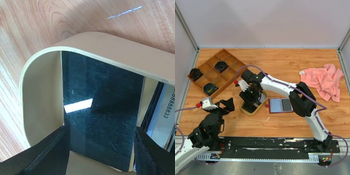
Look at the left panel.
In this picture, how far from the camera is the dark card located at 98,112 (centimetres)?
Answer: 15.2 centimetres
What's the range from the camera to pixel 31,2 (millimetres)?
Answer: 169 millimetres
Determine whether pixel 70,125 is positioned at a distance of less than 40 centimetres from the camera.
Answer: Yes
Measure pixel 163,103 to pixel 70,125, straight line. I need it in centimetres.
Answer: 6.9 centimetres
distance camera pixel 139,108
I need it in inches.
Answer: 5.4 inches
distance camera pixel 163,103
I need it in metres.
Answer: 0.137 metres
